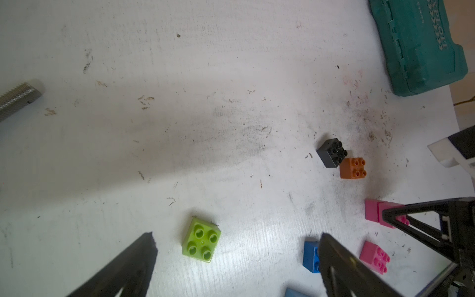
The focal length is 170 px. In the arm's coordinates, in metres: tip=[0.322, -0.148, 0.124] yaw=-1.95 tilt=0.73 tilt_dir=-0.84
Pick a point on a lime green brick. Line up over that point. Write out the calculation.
Lime green brick: at (202, 240)
Where the gripper would land: (202, 209)
Gap right in the picture: about -0.002 m
Gap up in the picture: about -0.027 m
Picture right, in the arm's axes = (cos(yaw), sin(yaw)) = (cos(-1.95), sin(-1.95)) = (-0.370, -0.929)
Picture up, in the arm's axes = (-sin(yaw), cos(yaw)) = (0.929, -0.370)
Move = gap right * picture right + gap up * picture up = -0.002 * (-0.370, -0.929) + (-0.027) * (0.929, -0.370) = (-0.024, 0.012) m
Goal = tip + move = (0.322, -0.148) + (-0.024, 0.012) = (0.298, -0.136) m
Distance to move = sqrt((-0.024)^2 + 0.012^2) = 0.027 m
Lined up before moving (within 0.02 m)? 0.027 >= 0.02, so no
